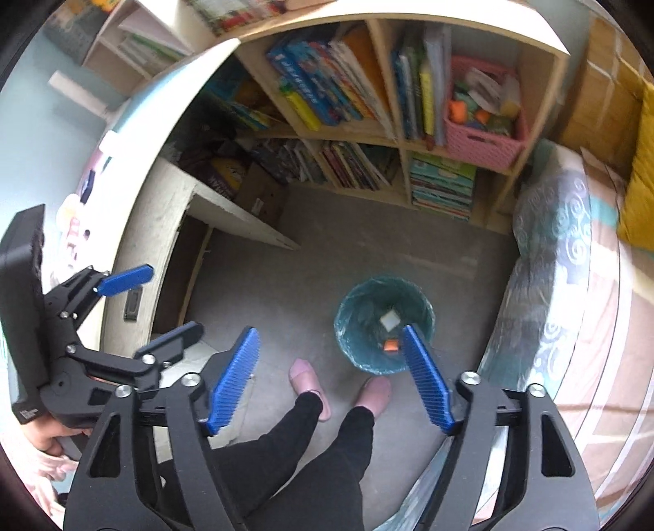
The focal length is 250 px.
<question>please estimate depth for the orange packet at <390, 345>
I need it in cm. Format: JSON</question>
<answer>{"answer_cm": 75.4}</answer>
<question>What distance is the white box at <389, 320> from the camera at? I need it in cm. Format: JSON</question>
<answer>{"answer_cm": 74.1}</answer>
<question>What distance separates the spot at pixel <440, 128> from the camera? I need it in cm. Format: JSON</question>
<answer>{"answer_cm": 44.5}</answer>
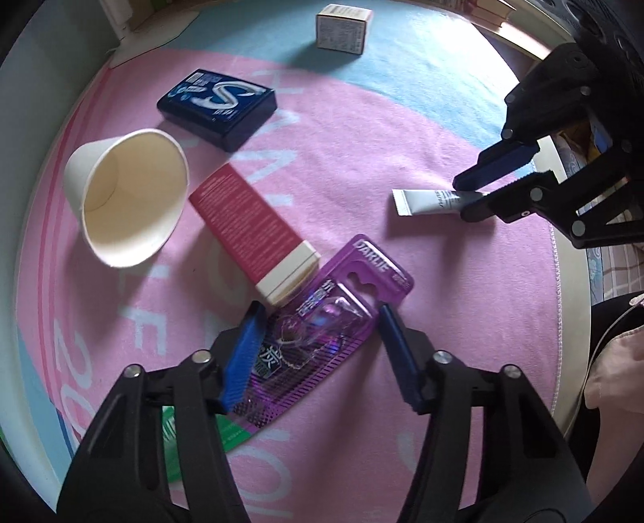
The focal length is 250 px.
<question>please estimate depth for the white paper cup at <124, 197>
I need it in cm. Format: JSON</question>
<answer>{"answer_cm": 12.8}</answer>
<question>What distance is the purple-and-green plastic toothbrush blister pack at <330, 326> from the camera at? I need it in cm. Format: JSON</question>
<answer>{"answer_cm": 11.9}</answer>
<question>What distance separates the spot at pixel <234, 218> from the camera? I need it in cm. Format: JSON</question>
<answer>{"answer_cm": 10.3}</answer>
